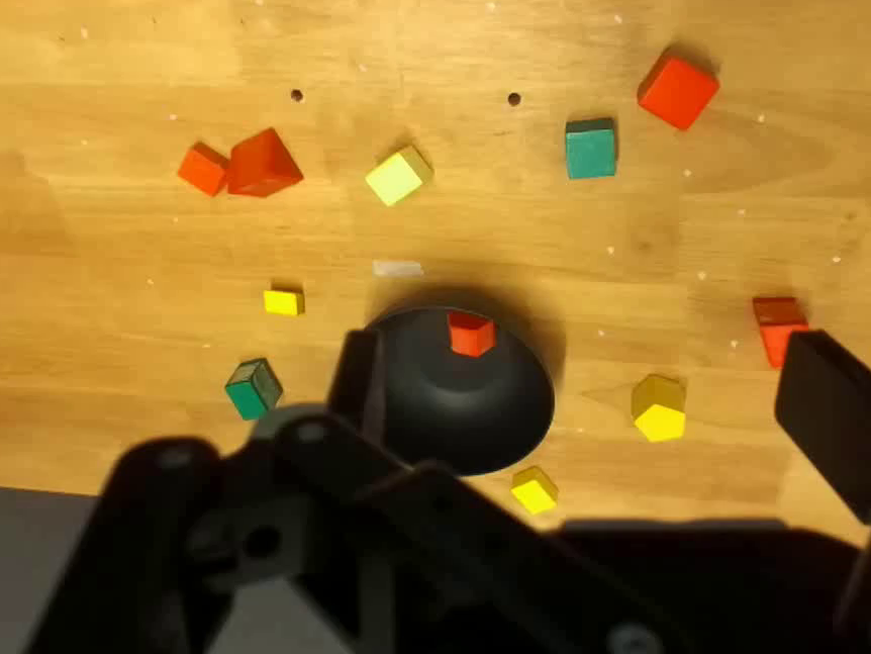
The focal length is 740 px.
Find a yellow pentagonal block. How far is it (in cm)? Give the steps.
Pixel: (659, 410)
Edge pixels: (658, 374), (658, 441)
Size in the image = 441 - 374 = 67 px
Actual size ≈ 5.4 cm
Depth = focal length · actual size / size in the image = 740 · 5.4 / 67 = 59.6 cm
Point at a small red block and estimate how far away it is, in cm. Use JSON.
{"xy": [472, 337], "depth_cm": 57.8}
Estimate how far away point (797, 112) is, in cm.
49.8
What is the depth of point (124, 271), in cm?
65.7
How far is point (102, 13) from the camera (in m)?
0.537
